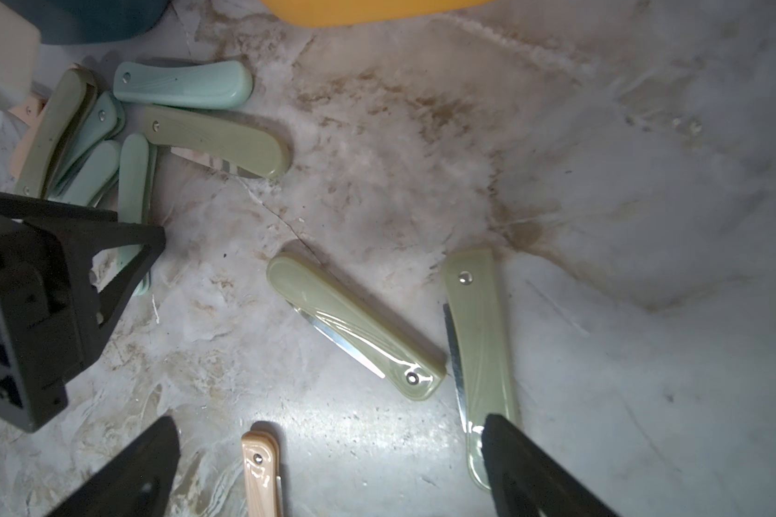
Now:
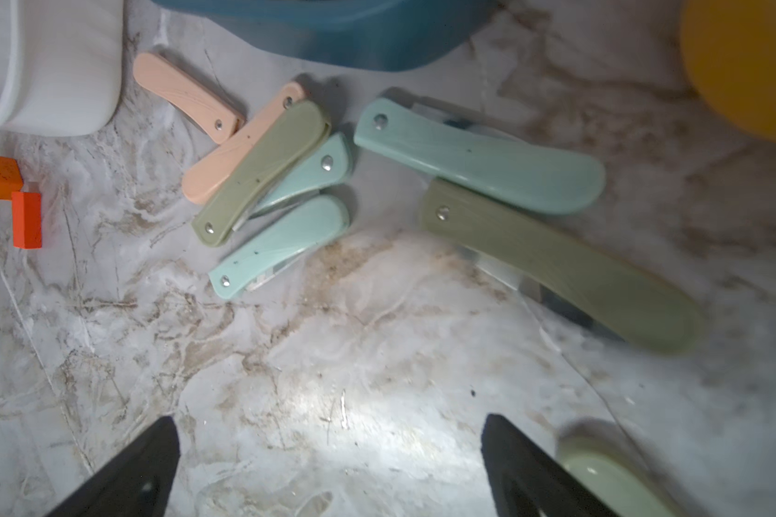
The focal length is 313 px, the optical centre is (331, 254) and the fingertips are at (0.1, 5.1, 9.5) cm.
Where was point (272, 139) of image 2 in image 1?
[55, 105]
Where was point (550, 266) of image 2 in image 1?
[212, 141]
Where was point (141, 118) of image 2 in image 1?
out of view
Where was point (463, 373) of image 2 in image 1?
[217, 244]
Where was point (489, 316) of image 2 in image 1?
[221, 195]
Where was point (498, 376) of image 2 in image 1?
[235, 236]
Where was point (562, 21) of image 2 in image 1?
out of view
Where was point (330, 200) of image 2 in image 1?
[109, 142]
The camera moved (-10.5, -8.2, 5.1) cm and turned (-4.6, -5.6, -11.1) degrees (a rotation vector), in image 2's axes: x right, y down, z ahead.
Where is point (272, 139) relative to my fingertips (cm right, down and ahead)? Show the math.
Same point in image 1: (55, 105)
Lens distortion: small
Without the rotation = (55, 105) rotated by (4.6, 5.6, 11.1) degrees = (128, 38)
Disparity in x = 128 − 272 = -144 px
Pixels from centre = 128 − 331 = -203 px
Depth = (focal length × move right − pixels from centre × move ahead) ÷ disparity = (313 × (-10.5) − (-203) × 5.1) ÷ (-144) = (-3286.5 − (-1035.3)) ÷ (-144) = -2251.2 ÷ (-144) = 15.6 cm
Right of the camera ≈ -3.0 cm
Down from the camera ≈ -5.3 cm
Offset = (right, down, depth) − fingertips = (-3.0, -5.3, 15.6) − (0.1, 5.1, 9.5) = (-3.1, -10.4, 6.1) cm
Between the fingers? no
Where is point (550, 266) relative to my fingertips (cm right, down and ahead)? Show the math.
Same point in image 1: (212, 141)
Lens distortion: small
Without the rotation = (212, 141) rotated by (4.6, 5.6, 11.1) degrees = (268, 97)
Disparity in x = 268 − 550 = -282 px
Pixels from centre = 268 − 331 = -63 px
Depth = (focal length × move right − pixels from centre × move ahead) ÷ disparity = (313 × (-10.5) − (-63) × 5.1) ÷ (-282) = (-3286.5 − (-321.3)) ÷ (-282) = -2965.2 ÷ (-282) = 10.5 cm
Right of the camera = (x − centre x) × depth ÷ focal length = (550 − 331) × 10.5 ÷ 313 = 7.3 cm
Down from the camera = (y − centre y) × depth ÷ focal length = (266 − 254) × 10.5 ÷ 313 = 0.4 cm
Offset = (right, down, depth) − fingertips = (7.3, 0.4, 10.5) − (0.1, 5.1, 9.5) = (7.2, -4.7, 1.0) cm
Between the fingers? no
